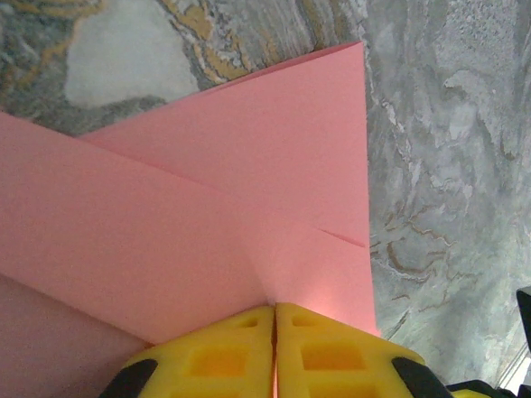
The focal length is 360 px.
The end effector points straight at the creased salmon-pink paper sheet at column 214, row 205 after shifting 1.2 cm left and 3.8 cm up.
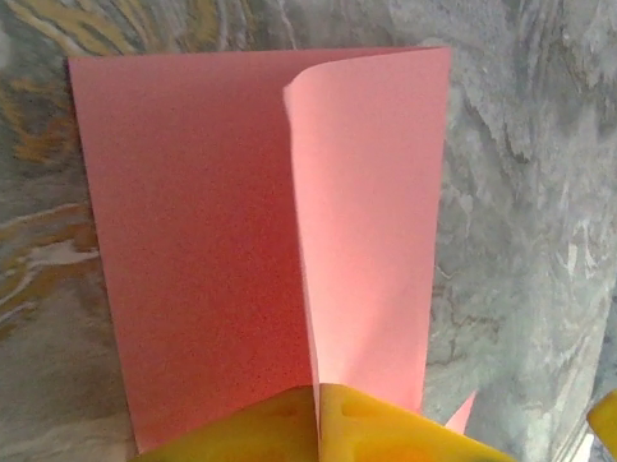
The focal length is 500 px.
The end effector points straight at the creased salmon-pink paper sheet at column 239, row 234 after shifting 1.5 cm left and 2.8 cm up.
